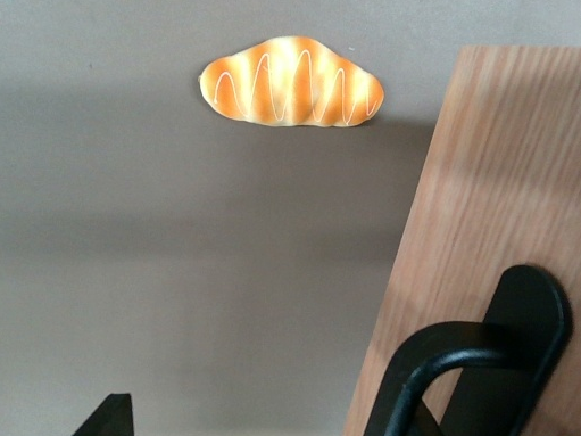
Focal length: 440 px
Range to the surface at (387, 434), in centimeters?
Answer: Approx. 12.8 cm.
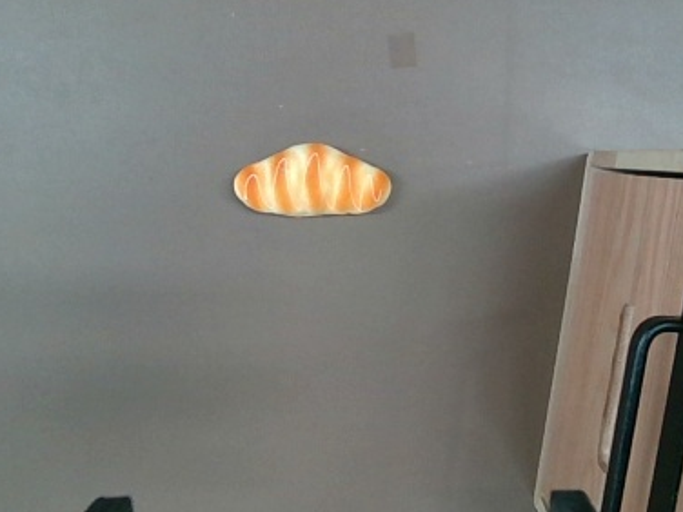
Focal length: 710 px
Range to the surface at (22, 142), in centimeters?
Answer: Approx. 64.8 cm.
